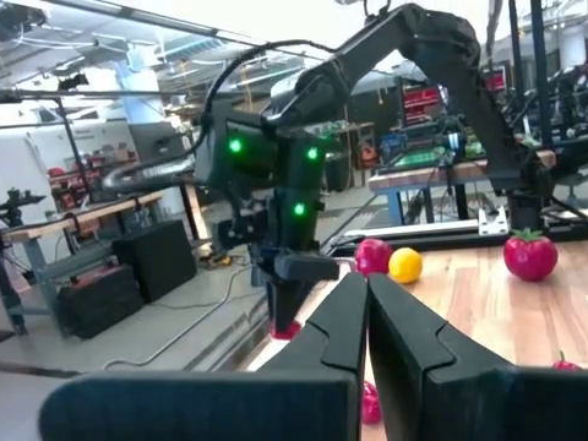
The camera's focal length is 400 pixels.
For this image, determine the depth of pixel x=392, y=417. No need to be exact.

Measured from the camera, pixel x=392, y=417 is 3 in away.

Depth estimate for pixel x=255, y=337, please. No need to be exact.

The depth of pixel x=255, y=337 is 21 in.

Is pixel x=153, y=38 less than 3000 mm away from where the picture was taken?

no

